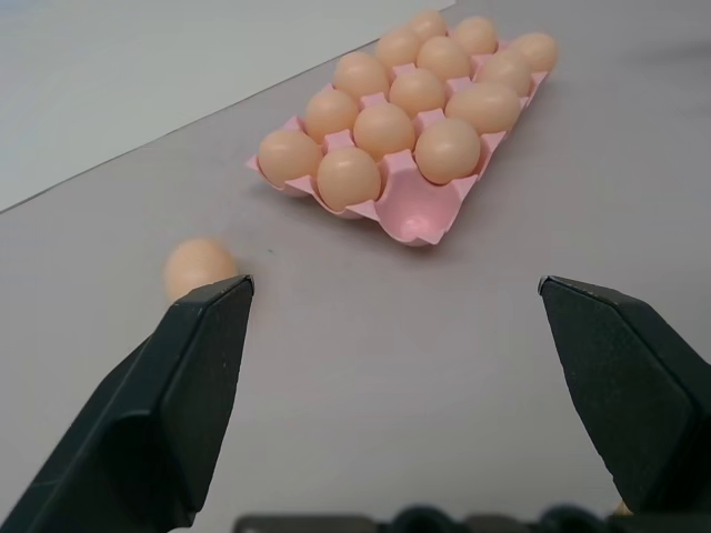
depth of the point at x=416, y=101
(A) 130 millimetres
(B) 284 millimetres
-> (B) 284 millimetres
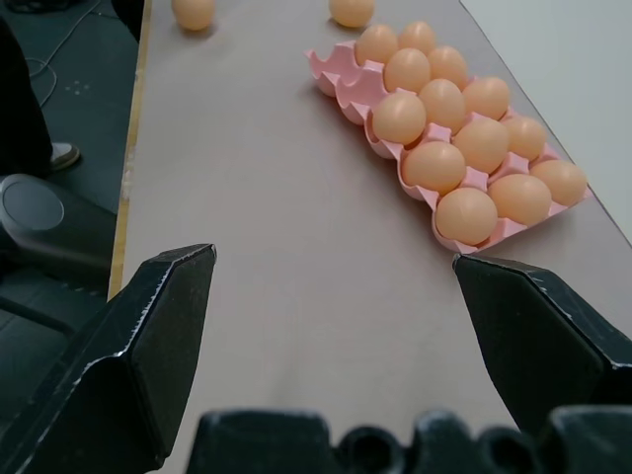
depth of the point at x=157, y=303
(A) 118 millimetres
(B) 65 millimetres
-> (B) 65 millimetres
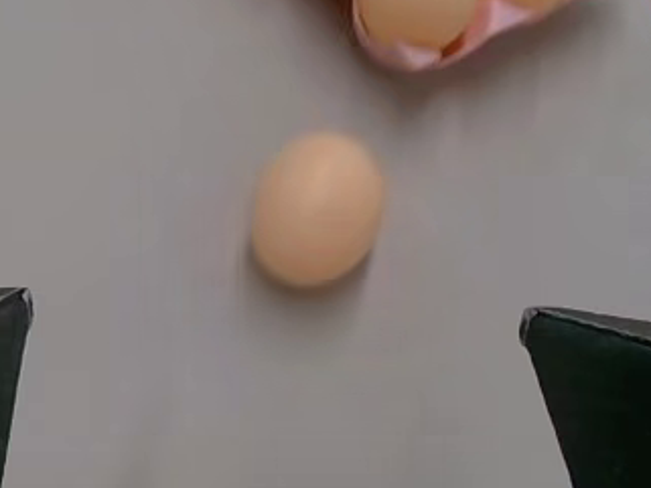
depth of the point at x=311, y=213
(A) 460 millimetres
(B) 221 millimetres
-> (B) 221 millimetres
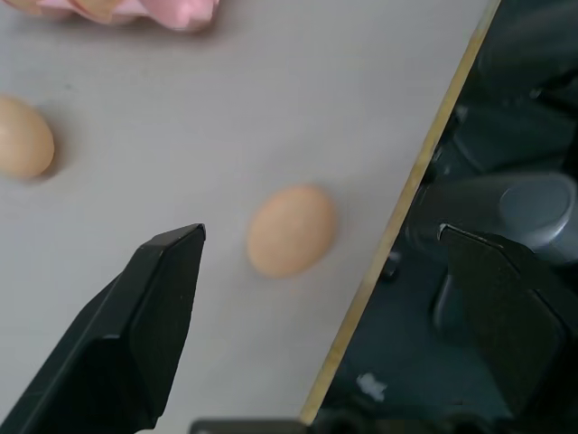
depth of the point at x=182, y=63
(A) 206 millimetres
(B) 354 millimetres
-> (A) 206 millimetres
